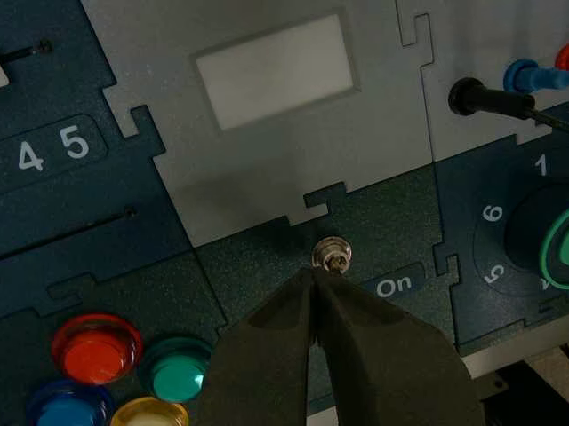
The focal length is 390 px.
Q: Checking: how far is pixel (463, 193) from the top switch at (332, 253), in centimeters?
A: Just about 6.2 centimeters.
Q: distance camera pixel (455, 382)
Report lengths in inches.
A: Pixel (455, 382) sits about 2.7 inches away.
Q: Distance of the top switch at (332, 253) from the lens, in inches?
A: About 6.0 inches.
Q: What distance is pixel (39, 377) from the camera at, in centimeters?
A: I'd say 15.3 centimeters.
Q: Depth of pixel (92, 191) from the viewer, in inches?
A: Looks like 5.1 inches.
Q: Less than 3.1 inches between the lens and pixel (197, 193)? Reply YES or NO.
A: NO
